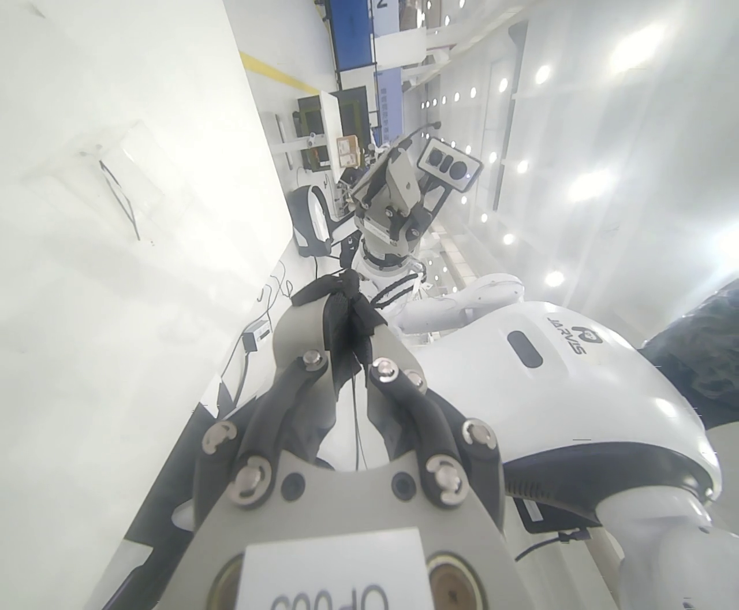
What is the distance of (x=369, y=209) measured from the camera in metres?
0.247

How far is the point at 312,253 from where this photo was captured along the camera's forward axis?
2.979 m

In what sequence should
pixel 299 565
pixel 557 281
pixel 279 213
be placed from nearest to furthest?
1. pixel 299 565
2. pixel 279 213
3. pixel 557 281

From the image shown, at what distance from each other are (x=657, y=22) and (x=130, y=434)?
4944mm

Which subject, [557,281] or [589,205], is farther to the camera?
[557,281]

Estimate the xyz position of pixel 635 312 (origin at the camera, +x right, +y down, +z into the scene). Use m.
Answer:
(3.379, 0.117, 3.103)

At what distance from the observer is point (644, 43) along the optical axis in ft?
8.800

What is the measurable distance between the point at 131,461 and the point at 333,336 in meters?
0.325

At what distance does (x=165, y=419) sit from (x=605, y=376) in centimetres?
54.3

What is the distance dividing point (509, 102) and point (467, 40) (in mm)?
1716

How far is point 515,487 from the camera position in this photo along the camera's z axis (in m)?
0.347

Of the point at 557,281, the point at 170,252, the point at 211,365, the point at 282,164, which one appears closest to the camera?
the point at 170,252

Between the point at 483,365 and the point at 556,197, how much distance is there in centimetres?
484.8

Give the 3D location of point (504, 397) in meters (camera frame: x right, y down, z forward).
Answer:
(0.201, 0.127, 0.347)

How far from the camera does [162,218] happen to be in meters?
0.350

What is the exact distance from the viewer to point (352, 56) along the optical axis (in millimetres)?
4875

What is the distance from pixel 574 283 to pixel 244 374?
4.558 meters

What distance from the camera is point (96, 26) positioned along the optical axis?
28.6 centimetres

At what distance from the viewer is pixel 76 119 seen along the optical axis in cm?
25.9

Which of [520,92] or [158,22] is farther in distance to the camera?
[520,92]

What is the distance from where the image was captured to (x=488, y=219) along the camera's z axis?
5468mm

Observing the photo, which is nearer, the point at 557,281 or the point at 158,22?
the point at 158,22

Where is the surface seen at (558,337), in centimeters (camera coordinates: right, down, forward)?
(27.9, 4.7, 35.5)
